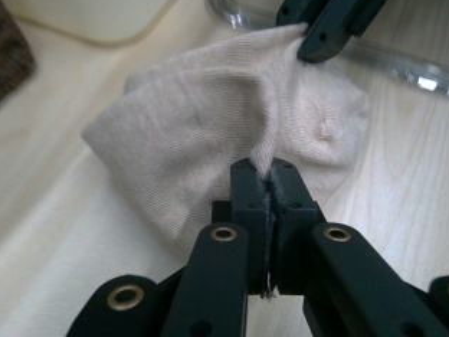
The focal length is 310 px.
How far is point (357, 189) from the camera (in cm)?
14.5
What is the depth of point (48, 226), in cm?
12.6
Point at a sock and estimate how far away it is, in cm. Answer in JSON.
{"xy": [203, 121], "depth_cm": 9.5}
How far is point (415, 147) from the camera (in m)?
0.159
